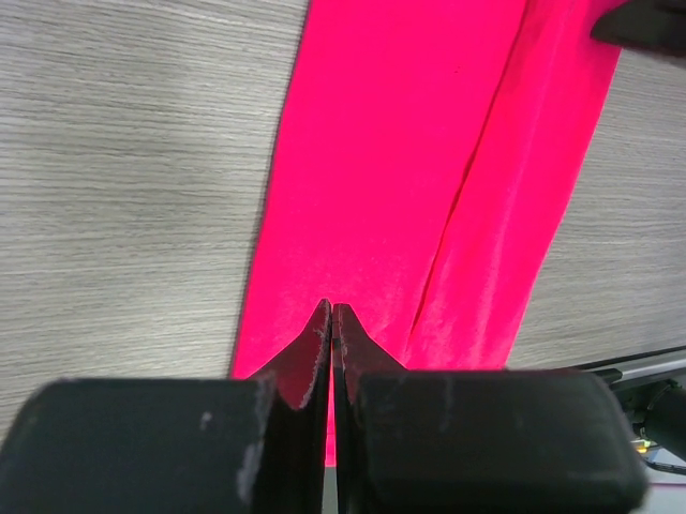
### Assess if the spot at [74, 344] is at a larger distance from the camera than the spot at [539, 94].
no

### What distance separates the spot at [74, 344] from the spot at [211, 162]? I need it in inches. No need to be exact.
4

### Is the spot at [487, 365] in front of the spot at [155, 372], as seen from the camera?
no

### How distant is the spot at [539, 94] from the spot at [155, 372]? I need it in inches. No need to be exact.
11

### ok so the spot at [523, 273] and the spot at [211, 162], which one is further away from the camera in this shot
spot at [523, 273]

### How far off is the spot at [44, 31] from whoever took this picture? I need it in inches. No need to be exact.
7

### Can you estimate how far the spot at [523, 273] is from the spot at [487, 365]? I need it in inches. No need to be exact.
3

